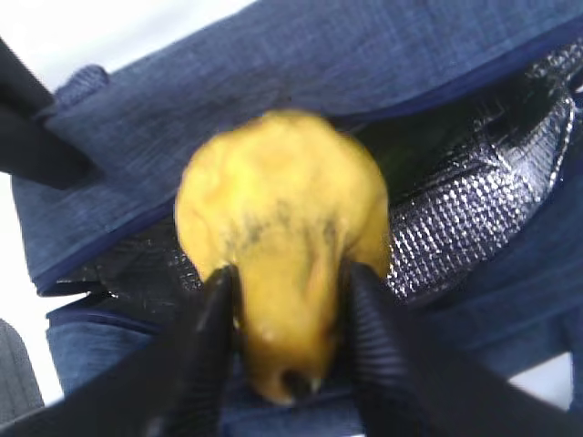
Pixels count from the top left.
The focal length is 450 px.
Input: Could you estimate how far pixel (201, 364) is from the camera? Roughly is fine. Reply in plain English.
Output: Its depth is about 0.08 meters.
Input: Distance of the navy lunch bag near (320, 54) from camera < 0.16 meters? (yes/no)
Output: Yes.
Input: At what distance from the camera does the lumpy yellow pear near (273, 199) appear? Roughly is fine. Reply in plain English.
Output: I'd estimate 0.11 meters.
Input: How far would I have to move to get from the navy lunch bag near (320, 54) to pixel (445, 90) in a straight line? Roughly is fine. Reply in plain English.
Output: They're about 0.03 meters apart.
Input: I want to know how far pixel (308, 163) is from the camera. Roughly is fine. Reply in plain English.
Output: The camera is 0.11 meters from pixel (308, 163).
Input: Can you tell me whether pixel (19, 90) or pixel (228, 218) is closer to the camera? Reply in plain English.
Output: Should be pixel (228, 218).
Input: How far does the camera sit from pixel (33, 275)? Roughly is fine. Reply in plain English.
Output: Close to 0.17 meters.
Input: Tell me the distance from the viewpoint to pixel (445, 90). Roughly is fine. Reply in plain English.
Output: Looks like 0.12 meters.
